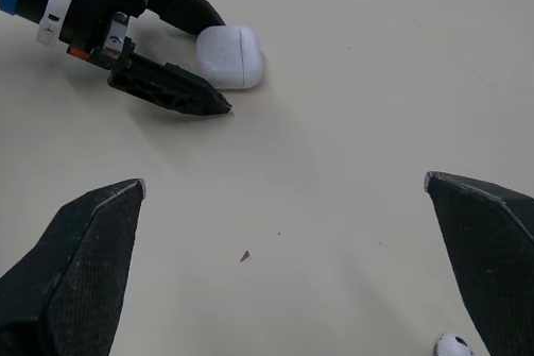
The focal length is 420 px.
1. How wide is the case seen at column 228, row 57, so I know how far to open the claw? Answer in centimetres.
4.5 centimetres
